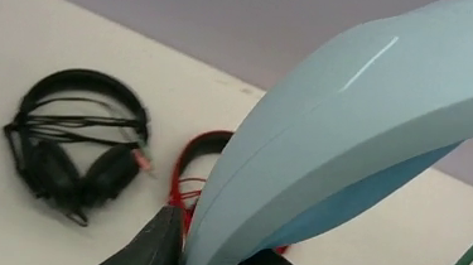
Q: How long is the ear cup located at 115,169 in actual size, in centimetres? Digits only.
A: 8
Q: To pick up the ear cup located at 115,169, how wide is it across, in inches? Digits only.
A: 2
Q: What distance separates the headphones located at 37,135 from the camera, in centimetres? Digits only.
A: 59
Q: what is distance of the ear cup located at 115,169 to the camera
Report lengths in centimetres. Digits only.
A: 58
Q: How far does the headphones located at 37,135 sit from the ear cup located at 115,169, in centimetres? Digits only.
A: 11
